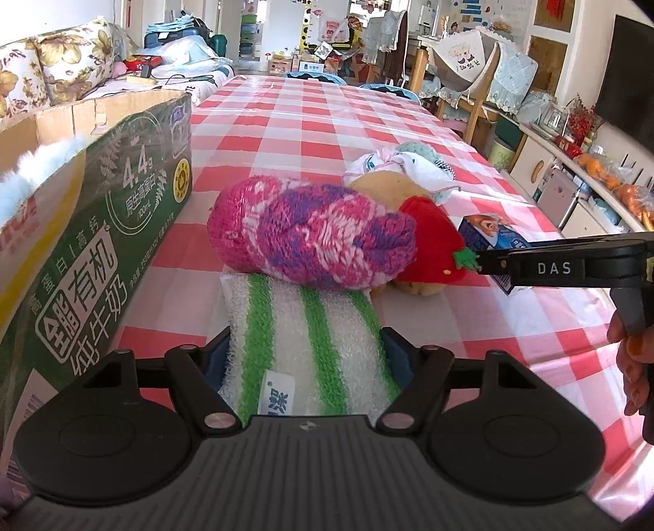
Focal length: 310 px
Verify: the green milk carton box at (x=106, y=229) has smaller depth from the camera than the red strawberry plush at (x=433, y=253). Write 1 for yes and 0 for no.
1

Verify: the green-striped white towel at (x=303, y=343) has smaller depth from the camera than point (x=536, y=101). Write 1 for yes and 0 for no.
1

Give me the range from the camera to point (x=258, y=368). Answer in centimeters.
approximately 12.3 cm

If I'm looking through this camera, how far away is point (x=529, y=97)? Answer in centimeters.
approximately 131.4 cm

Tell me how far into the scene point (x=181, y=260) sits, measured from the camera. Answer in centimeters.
approximately 20.3 cm

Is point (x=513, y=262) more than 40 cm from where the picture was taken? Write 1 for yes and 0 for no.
0

